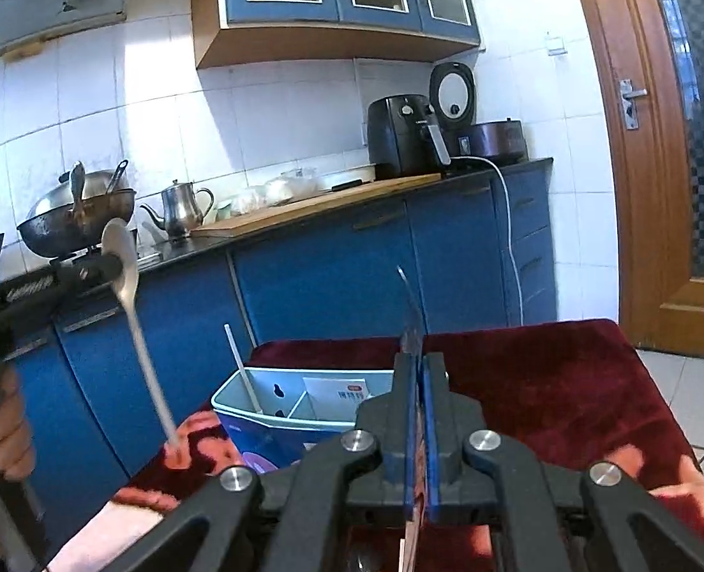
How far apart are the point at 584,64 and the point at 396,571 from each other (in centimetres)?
153.4

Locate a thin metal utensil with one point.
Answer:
[410, 313]

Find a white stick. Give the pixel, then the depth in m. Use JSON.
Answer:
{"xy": [241, 370], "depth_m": 0.349}

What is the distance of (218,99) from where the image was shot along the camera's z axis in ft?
3.710

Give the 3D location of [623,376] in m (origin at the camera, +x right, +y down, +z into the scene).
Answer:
(0.290, 0.105, 0.344)

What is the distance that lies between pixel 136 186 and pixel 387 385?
106.6 centimetres

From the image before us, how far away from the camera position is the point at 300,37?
1.031m

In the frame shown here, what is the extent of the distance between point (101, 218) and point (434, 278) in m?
0.856

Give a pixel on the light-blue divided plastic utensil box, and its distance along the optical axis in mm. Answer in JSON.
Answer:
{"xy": [260, 405], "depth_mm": 363}

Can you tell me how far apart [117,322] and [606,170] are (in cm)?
153.4

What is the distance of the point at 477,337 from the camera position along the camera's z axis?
1.774ft

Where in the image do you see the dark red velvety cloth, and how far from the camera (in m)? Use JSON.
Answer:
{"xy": [541, 383], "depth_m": 0.395}

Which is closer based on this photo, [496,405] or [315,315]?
[496,405]

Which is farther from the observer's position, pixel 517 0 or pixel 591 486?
pixel 517 0

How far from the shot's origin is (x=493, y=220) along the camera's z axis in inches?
46.96

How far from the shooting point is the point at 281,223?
766mm

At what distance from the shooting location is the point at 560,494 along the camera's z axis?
6.3 centimetres

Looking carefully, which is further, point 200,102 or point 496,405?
point 200,102

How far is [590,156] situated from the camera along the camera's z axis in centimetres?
119.4

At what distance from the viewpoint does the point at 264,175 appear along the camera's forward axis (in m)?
1.268

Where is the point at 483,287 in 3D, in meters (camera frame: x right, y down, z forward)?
(0.417, 0.007, 1.197)
